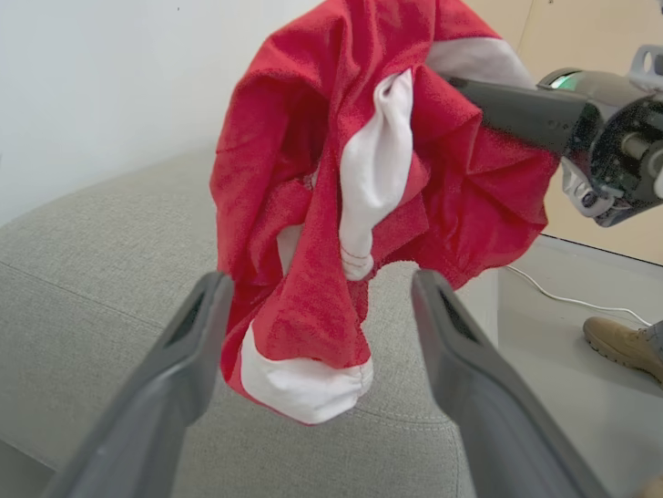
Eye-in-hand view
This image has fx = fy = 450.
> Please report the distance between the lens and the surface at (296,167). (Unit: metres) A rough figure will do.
About 0.21 m
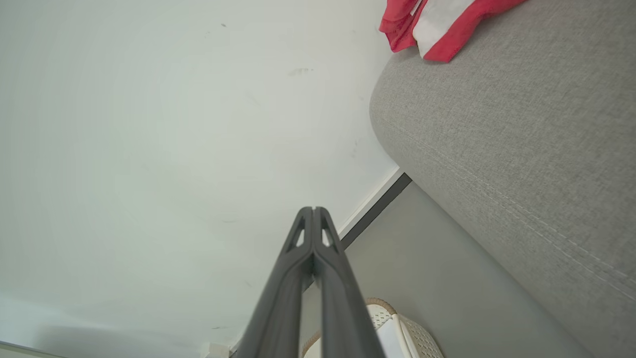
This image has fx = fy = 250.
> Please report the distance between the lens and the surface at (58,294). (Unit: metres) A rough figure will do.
About 0.67 m
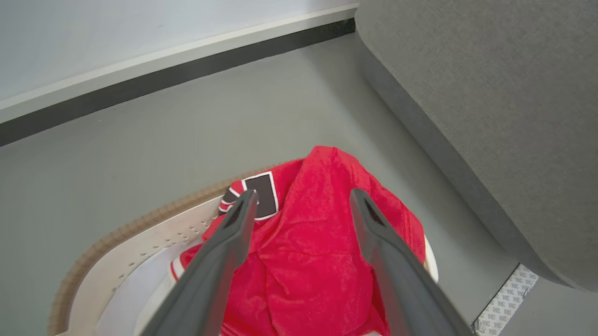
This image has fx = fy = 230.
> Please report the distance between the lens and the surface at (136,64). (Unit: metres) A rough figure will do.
About 0.35 m
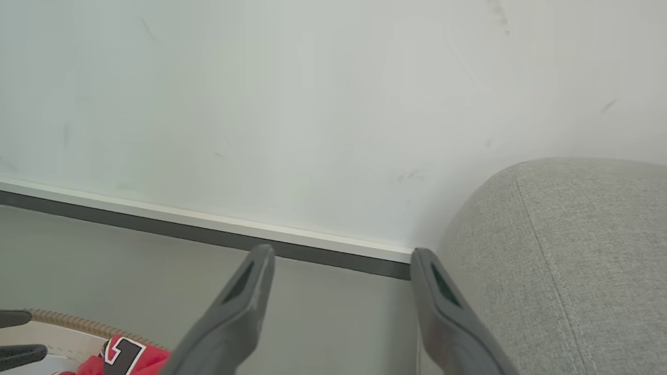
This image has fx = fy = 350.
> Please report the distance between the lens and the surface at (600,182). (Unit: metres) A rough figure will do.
About 0.26 m
